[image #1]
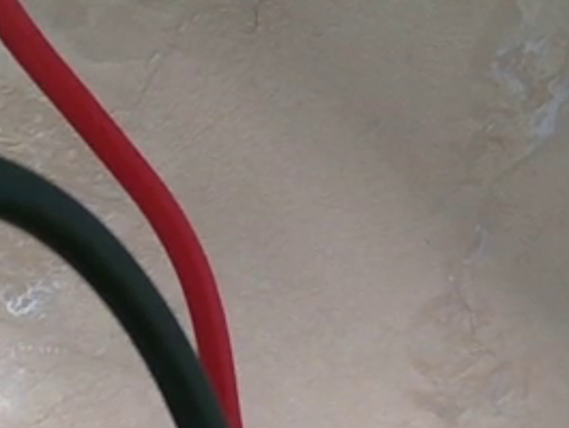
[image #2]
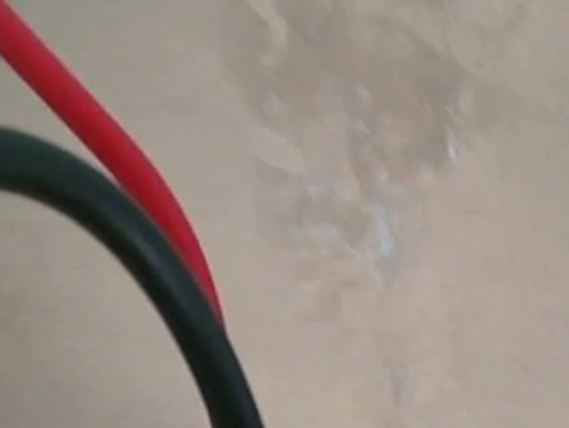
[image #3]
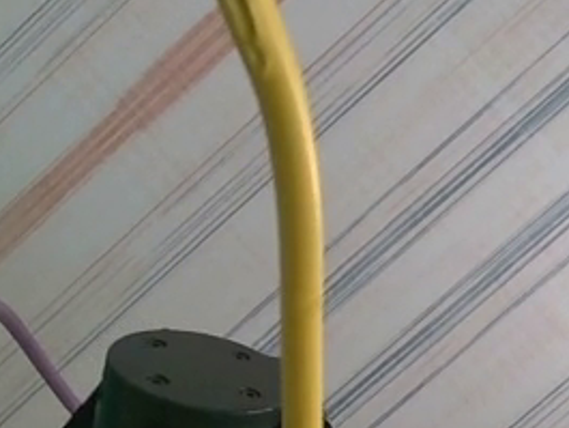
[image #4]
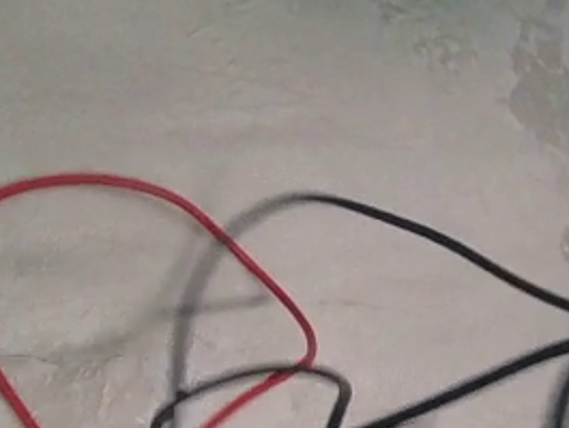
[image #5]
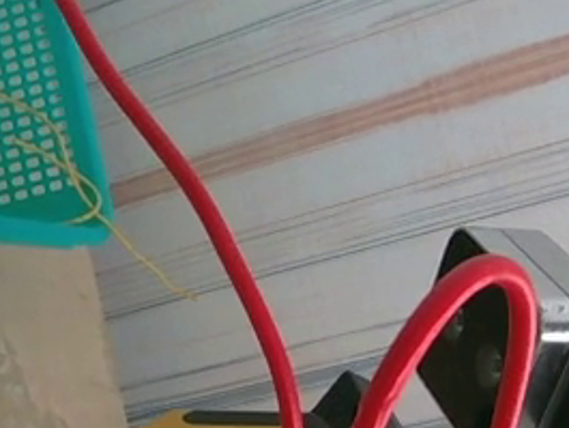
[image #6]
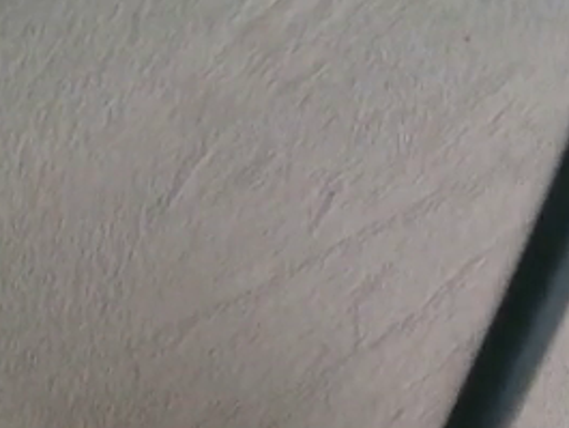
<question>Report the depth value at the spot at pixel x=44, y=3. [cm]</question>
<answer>roughly 10.1cm</answer>
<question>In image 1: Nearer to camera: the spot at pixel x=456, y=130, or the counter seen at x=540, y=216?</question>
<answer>the spot at pixel x=456, y=130</answer>
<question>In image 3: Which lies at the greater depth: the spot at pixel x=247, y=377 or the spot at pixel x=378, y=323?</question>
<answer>the spot at pixel x=378, y=323</answer>
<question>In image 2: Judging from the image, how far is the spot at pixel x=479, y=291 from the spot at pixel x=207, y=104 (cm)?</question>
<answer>roughly 11.0cm</answer>
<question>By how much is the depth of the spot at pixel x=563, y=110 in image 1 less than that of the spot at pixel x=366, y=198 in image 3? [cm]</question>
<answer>43.8cm</answer>
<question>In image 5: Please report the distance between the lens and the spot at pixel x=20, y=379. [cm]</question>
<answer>roughly 63.7cm</answer>
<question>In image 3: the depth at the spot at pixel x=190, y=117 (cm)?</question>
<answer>roughly 72.0cm</answer>
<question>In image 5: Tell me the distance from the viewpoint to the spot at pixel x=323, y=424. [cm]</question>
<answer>roughly 22.5cm</answer>
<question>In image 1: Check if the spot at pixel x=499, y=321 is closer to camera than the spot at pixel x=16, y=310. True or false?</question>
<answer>false</answer>
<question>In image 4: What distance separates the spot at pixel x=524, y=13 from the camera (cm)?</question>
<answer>roughly 48.8cm</answer>
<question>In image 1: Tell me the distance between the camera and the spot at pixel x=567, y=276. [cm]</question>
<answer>roughly 30.5cm</answer>
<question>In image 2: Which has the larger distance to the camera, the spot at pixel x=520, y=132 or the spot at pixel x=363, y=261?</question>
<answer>the spot at pixel x=520, y=132</answer>
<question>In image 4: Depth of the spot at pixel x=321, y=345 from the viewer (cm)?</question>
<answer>roughly 32.0cm</answer>
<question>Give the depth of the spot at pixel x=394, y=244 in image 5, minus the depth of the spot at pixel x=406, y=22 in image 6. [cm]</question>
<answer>67.7cm</answer>
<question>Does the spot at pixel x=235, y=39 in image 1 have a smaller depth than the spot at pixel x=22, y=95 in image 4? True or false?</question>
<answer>true</answer>
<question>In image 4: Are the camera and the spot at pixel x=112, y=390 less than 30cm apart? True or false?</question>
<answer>true</answer>
